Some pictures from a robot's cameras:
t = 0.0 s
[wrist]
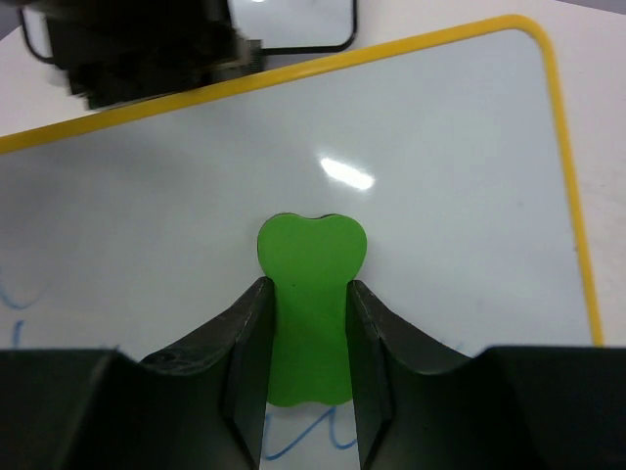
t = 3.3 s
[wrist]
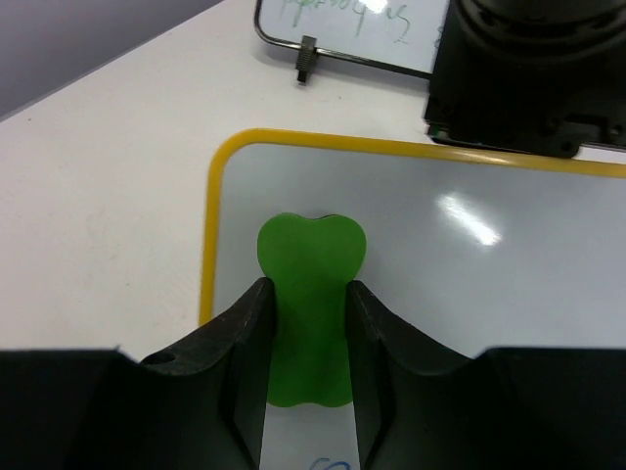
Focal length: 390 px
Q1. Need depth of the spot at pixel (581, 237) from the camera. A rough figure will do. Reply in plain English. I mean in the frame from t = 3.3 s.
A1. Approximately 160 mm.

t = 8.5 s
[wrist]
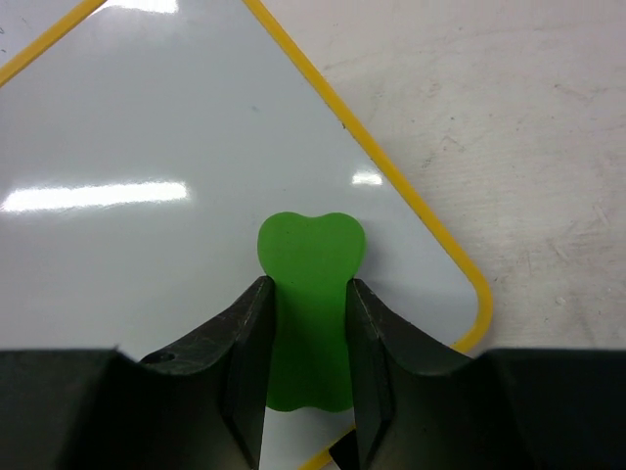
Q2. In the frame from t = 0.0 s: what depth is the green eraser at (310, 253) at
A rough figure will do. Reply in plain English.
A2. It's about 139 mm away.

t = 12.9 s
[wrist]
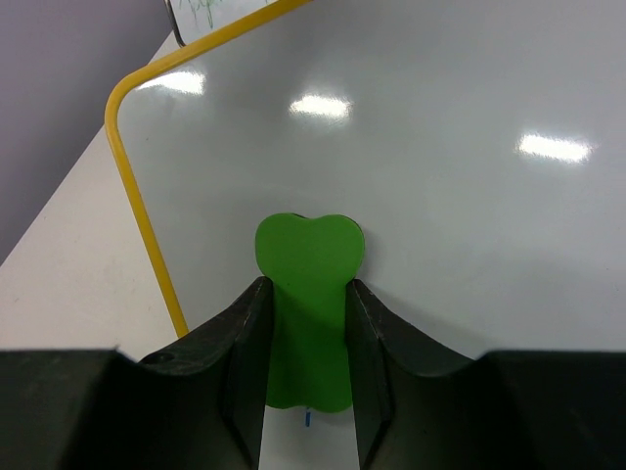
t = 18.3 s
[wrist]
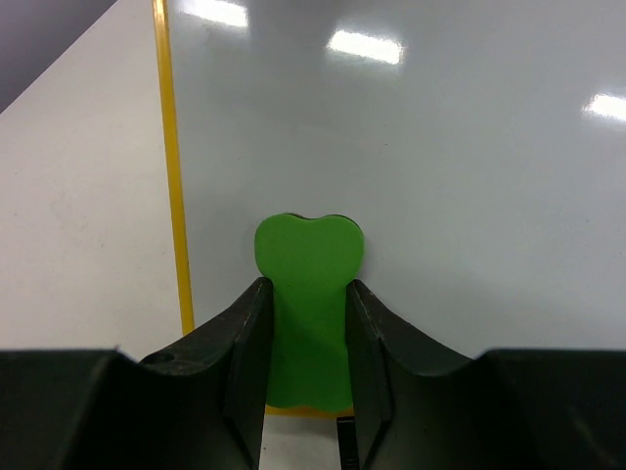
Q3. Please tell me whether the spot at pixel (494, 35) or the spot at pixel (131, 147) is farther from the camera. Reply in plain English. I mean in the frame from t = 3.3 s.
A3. Probably the spot at pixel (131, 147).

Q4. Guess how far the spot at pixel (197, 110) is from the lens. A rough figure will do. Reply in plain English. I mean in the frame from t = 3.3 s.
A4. 347 mm from the camera.

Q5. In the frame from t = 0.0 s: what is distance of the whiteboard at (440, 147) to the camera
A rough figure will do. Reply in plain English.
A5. 159 mm, roughly.

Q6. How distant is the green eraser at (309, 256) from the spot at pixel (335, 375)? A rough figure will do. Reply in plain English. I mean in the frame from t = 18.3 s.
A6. Somewhere around 45 mm.

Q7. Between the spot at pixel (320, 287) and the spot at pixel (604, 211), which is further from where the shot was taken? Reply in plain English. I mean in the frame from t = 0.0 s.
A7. Looks like the spot at pixel (604, 211).

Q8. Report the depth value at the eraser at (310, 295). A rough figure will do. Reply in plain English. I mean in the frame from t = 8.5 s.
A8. Depth: 143 mm.

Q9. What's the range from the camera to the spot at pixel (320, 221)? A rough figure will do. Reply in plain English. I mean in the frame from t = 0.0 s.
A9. 139 mm or so.

